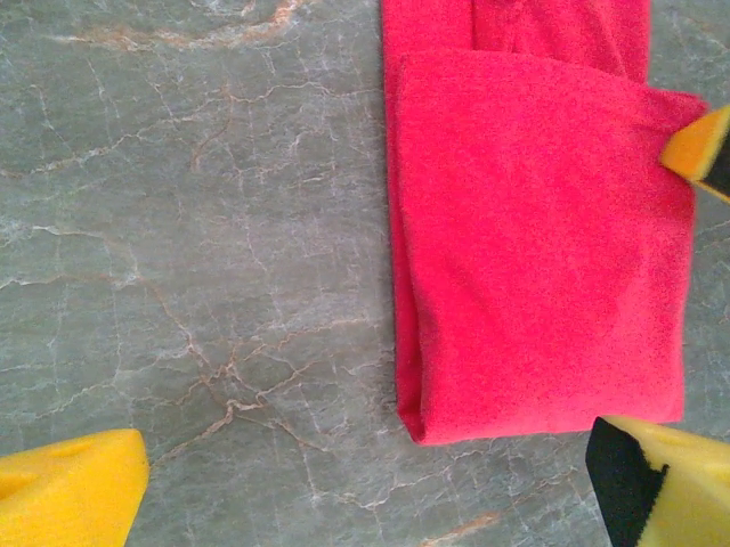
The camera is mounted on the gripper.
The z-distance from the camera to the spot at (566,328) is 20.8 centimeters.
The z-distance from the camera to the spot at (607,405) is 20.9 centimeters.
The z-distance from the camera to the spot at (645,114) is 23.2 centimeters.
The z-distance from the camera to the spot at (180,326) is 18.3 centimeters.
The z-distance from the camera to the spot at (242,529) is 18.2 centimeters.
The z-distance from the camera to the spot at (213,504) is 18.0 centimeters.
